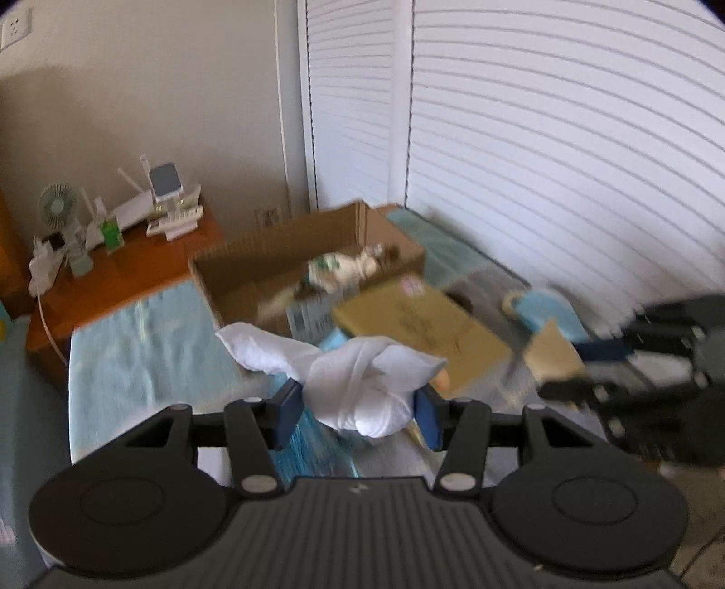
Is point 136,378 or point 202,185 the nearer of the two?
point 136,378

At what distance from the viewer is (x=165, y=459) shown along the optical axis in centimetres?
6.1

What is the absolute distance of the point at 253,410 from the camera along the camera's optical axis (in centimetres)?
9.7

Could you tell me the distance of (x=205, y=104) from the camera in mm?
717

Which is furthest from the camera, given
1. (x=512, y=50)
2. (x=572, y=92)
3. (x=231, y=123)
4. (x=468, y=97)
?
(x=231, y=123)

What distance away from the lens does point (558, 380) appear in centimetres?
18.0

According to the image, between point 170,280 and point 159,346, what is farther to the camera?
point 170,280

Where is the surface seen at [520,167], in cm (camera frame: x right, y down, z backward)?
(20.2, -17.2, -36.4)

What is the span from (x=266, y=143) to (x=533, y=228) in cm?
79.6

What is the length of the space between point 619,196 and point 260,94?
89.4 cm

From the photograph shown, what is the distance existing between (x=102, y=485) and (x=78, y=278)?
2.439 feet

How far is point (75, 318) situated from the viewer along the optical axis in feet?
1.48

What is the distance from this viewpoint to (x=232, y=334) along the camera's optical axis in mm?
147

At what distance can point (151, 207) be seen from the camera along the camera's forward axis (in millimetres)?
677

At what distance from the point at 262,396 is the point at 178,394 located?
0.296 feet

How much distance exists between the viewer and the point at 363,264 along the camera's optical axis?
368mm

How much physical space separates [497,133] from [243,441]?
1.444 ft

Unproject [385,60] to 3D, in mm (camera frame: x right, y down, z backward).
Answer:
(48, -449, -503)

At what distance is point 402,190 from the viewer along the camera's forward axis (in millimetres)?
576

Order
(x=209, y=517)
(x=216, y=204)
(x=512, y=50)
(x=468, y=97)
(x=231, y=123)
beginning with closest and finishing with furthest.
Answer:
(x=209, y=517)
(x=512, y=50)
(x=468, y=97)
(x=231, y=123)
(x=216, y=204)

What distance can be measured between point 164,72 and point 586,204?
936 millimetres

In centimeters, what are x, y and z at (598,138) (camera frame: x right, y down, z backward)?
(25.3, -17.5, -25.7)

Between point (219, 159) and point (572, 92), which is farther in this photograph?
point (219, 159)
